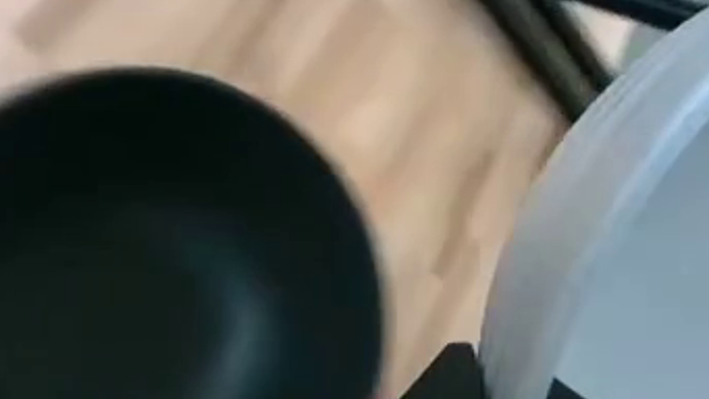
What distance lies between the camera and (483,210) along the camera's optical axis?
1.797 ft

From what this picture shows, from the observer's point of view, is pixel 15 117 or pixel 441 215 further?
pixel 441 215

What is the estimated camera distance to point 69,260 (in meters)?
0.262

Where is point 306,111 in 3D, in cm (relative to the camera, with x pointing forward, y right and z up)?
(45.5, -3.0, 5.7)

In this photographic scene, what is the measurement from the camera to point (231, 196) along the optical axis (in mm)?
265

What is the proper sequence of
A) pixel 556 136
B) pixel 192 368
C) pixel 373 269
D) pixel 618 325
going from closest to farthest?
pixel 618 325 < pixel 373 269 < pixel 192 368 < pixel 556 136

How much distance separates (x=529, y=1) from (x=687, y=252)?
526 mm

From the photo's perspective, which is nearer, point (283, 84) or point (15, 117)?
point (15, 117)

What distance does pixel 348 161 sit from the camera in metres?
0.470

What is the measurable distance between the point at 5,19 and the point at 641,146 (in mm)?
354

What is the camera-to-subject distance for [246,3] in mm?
438

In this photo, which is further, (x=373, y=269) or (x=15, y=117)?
(x=373, y=269)

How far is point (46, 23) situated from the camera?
0.364 m

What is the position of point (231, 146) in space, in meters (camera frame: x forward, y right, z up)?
(0.250, -0.043, 0.018)

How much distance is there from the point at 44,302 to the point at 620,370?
0.214 m

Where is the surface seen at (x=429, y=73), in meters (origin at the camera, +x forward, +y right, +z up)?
(0.530, 0.059, 0.097)

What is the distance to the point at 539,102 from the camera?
61.2 centimetres

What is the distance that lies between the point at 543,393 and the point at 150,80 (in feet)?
0.602

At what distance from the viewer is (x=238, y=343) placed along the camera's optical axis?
0.277m

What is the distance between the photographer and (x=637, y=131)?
0.076 meters

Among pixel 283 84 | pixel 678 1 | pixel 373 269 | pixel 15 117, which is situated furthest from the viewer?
pixel 678 1

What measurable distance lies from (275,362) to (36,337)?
8.7 cm

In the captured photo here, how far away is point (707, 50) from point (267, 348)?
22.3 centimetres
